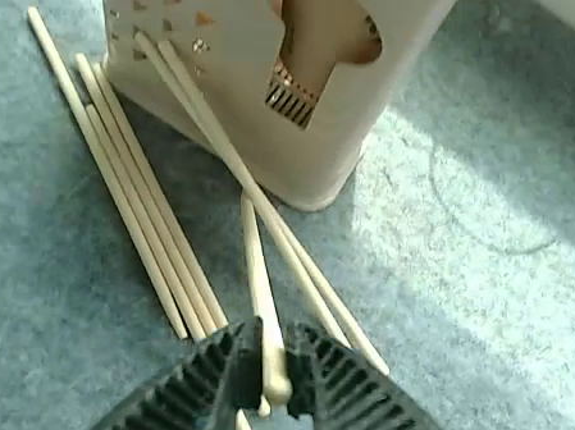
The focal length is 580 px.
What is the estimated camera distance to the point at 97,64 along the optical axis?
1.023 feet

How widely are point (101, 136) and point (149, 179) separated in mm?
32

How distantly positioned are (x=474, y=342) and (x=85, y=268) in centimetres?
19.6

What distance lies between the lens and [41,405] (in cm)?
23.8

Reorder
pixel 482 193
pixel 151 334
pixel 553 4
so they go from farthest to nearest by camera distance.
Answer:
pixel 553 4, pixel 482 193, pixel 151 334

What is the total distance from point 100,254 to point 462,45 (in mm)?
275

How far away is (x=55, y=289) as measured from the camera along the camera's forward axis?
260 mm

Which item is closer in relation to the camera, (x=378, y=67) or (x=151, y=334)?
(x=378, y=67)

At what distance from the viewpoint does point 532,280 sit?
321 millimetres

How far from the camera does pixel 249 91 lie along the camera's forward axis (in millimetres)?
261

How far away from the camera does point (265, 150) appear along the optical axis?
0.945ft

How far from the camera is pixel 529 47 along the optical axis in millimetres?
409

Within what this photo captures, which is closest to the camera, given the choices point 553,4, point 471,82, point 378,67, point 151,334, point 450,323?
point 378,67

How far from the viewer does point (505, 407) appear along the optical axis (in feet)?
0.931

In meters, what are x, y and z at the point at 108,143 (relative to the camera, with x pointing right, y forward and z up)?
(-0.088, 0.290, 0.035)

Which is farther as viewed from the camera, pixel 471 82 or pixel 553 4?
pixel 553 4

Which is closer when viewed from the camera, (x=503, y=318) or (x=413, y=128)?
(x=503, y=318)

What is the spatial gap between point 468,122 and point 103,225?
230 mm

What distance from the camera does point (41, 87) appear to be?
303 mm

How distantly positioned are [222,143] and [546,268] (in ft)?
0.657

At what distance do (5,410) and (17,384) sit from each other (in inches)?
0.41

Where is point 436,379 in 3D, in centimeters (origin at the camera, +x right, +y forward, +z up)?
(7.4, 28.2, -8.2)

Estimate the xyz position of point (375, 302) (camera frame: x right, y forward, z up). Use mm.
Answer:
(45, 294, -45)
